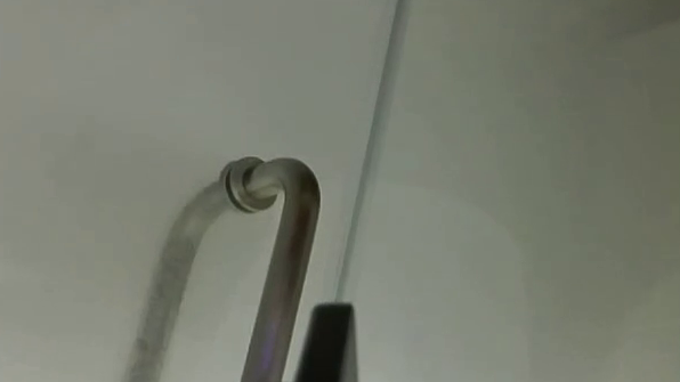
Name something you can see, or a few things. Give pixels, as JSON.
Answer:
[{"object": "glass panel", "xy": [560, 205]}]

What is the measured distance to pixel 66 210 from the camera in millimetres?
456

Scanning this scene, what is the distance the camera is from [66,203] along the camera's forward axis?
0.456 meters

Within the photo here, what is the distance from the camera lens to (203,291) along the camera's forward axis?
20.16 inches

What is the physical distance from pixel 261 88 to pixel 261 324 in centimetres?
18.7

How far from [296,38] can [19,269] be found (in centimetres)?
23.1

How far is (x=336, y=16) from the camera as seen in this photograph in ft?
1.950

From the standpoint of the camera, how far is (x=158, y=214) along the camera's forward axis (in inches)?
19.35

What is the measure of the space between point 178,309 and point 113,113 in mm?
117

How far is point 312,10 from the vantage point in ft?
1.899

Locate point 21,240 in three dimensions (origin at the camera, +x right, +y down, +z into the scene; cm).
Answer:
(-15.9, 2.6, 44.1)

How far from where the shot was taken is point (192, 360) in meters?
0.500

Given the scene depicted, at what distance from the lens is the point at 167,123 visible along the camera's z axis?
0.496m

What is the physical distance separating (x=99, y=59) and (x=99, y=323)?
142 millimetres

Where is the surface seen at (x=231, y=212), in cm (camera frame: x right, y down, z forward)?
(-6.5, 1.4, 52.1)
